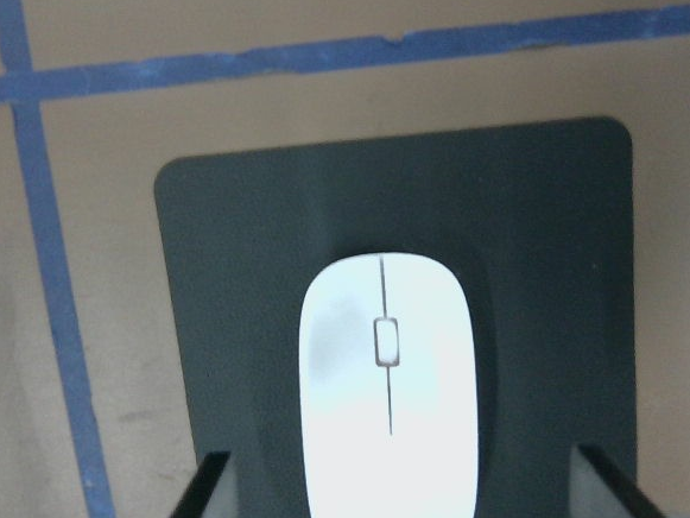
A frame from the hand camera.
Question: Where along the depth axis is the mouse @ (387, 393), counting from the camera?
Answer: 7.3 inches.

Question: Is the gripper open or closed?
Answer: Open

Question: depth of point (578, 194)
Answer: 7.6 inches.

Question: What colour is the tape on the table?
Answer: Blue

Question: Please give distance of point (112, 172) from the mouse @ (387, 393).
Answer: 4.8 inches.

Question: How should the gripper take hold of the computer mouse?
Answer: Gently, by its left and right sides

